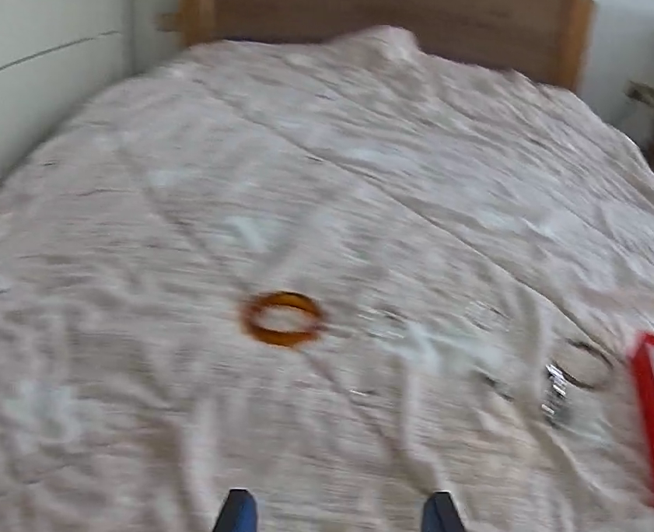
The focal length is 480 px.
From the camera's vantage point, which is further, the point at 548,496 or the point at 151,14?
the point at 151,14

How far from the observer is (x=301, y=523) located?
0.943 ft

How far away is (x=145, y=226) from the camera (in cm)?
61.1

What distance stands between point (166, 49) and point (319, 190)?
5.076 feet

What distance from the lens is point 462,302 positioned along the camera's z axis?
1.617 ft

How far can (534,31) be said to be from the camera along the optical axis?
1600mm

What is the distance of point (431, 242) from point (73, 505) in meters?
0.480

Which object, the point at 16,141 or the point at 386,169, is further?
the point at 16,141

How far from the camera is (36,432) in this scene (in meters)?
0.325

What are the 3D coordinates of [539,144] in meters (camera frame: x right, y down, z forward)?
(0.498, -0.316, 1.055)

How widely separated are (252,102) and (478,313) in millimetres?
822

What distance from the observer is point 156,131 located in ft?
3.023

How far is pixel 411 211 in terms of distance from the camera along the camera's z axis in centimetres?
65.5

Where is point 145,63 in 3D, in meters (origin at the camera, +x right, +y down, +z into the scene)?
(-0.763, -0.912, 1.842)

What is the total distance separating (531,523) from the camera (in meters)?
0.283

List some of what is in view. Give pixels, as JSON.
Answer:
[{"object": "amber bangle", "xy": [283, 320]}, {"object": "thin metal bangle", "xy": [589, 363]}]

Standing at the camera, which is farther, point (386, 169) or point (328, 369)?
point (386, 169)

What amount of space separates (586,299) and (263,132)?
2.150 ft
